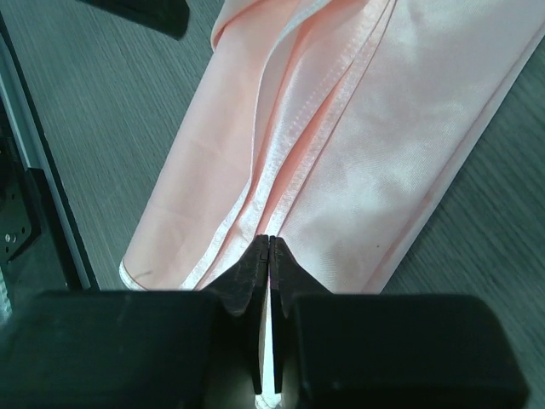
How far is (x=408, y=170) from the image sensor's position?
0.513ft

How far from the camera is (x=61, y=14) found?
1.040 feet

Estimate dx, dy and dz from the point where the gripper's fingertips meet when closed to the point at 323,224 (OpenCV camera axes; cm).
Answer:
(2.9, -0.7, 2.8)

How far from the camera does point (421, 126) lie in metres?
0.15

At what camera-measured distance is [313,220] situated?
18.0cm

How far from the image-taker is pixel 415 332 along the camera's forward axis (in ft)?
0.11

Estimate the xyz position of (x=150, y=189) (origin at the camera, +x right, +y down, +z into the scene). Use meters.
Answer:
(-0.094, -0.011, 0.253)

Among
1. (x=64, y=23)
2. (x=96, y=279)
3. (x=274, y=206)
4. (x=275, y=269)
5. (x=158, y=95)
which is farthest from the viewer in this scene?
(x=64, y=23)

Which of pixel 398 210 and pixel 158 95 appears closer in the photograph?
pixel 398 210

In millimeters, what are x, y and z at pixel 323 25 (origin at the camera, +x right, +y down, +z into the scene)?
(26, -93, 172)

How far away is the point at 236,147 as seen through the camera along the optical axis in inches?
7.89

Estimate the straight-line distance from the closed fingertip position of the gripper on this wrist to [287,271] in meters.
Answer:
0.05

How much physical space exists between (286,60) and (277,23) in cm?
2.5

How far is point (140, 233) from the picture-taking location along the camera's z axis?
0.22 meters

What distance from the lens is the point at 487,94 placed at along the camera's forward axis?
141mm

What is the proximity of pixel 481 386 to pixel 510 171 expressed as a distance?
14.3 centimetres

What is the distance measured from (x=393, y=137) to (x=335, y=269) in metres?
0.07

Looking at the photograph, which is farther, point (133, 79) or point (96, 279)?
point (96, 279)

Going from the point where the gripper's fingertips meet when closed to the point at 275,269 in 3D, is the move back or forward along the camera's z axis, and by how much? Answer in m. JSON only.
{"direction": "back", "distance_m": 0.048}

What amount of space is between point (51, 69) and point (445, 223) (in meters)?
0.37

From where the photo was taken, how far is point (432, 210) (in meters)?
0.15

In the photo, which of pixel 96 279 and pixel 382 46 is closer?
pixel 382 46

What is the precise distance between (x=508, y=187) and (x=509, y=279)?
40mm

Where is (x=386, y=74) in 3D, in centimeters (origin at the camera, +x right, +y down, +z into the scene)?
(5.5, -6.4, 16.3)

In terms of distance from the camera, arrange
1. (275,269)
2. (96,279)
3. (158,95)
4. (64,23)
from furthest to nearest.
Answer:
(64,23) → (96,279) → (158,95) → (275,269)

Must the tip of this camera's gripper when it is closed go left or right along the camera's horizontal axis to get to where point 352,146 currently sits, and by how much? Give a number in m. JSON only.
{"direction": "right", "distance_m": 0.043}

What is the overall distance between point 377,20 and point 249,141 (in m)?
0.09
